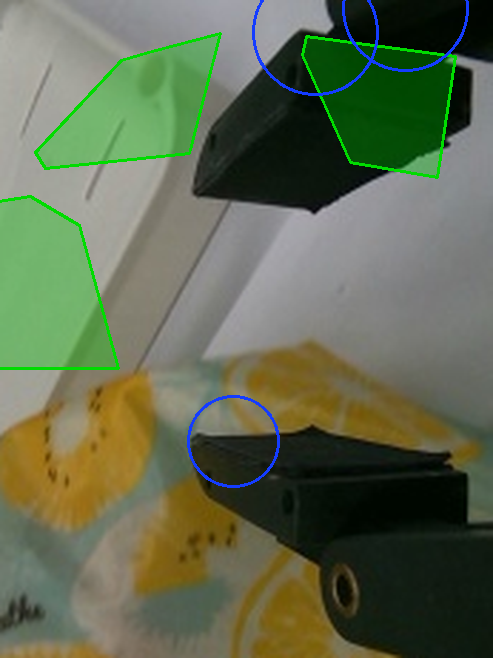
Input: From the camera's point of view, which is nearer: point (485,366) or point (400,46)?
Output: Point (400,46).
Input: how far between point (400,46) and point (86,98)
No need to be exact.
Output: Approximately 21 centimeters.
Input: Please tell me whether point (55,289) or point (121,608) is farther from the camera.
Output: Point (55,289).
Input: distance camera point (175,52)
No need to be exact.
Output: Approximately 23 centimeters.
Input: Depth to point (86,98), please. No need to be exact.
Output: Approximately 26 centimeters.
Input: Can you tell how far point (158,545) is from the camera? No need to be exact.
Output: Approximately 15 centimeters.
